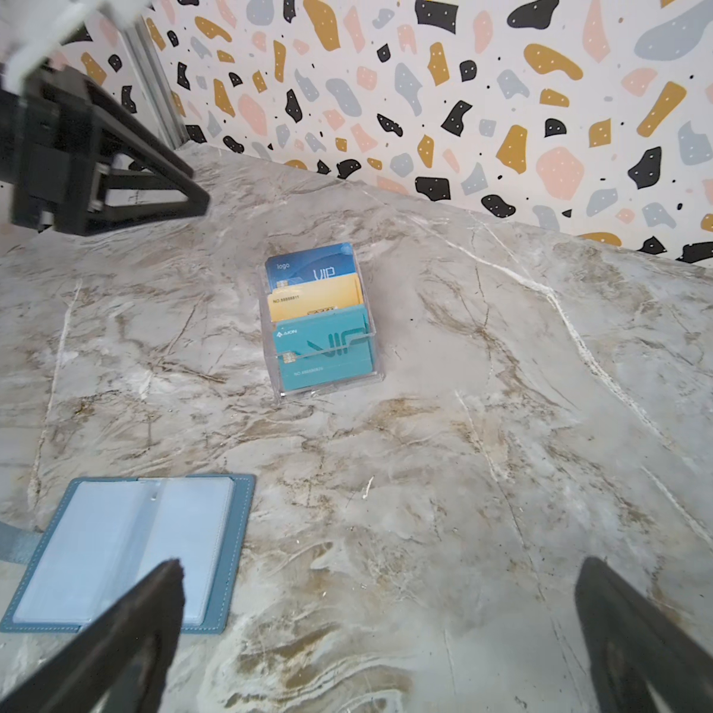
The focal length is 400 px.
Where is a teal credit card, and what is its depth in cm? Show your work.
Position in the image: (324, 352)
Endpoints: (278, 357), (369, 338)
Span in pixels = √((369 - 278)² + (357 - 338)²) = 93 px
Actual span ≈ 8.7 cm
Distance from the camera = focal length × actual span / span in pixels = 400 × 8.7 / 93 = 37.4 cm
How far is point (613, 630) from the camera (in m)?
0.080
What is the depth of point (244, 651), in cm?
25.9
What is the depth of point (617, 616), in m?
0.078
